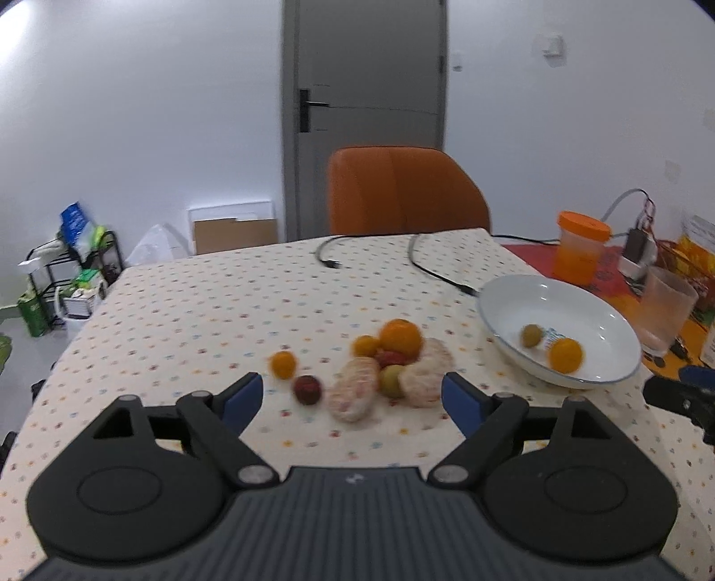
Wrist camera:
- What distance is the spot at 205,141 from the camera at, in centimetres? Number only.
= 142.3
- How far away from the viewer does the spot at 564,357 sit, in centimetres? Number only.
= 26.2
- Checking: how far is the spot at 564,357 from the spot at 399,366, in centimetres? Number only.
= 15.9
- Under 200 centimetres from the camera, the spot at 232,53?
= Yes.
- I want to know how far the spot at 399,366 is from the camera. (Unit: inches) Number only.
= 10.7
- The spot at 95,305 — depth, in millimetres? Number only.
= 1249
